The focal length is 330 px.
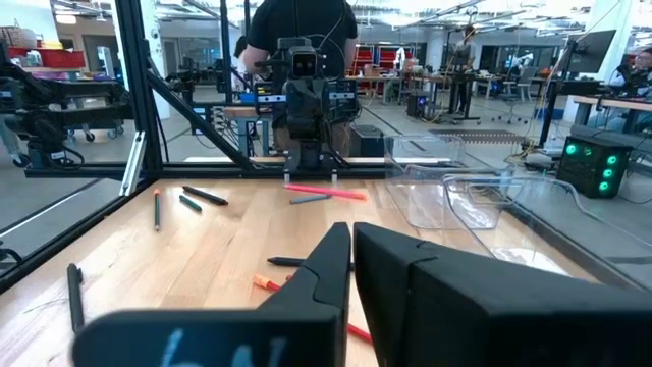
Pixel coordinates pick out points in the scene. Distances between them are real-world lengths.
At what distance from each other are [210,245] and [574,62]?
468.2 cm

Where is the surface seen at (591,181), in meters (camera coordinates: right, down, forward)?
(2.500, 0.007, 3.053)

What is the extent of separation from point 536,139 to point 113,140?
5.385 m

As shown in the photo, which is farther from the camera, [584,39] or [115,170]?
[584,39]

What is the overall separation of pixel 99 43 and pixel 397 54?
3956 millimetres

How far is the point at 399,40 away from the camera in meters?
4.741

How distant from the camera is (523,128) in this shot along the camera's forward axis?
4785 millimetres

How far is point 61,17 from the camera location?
3993mm

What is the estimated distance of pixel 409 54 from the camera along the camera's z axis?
15.759 ft

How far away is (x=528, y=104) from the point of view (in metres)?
5.051

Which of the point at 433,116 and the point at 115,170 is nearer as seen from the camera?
the point at 115,170

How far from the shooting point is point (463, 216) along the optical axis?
579 mm

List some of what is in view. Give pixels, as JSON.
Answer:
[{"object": "person", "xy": [301, 24]}]

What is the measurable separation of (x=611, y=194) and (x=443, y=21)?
305.5cm

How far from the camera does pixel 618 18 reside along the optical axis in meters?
3.552

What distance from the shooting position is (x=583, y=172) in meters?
3.133

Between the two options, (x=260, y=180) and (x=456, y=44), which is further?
(x=456, y=44)

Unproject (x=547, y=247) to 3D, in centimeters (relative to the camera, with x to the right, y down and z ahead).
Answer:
(33.1, 9.8, 48.5)
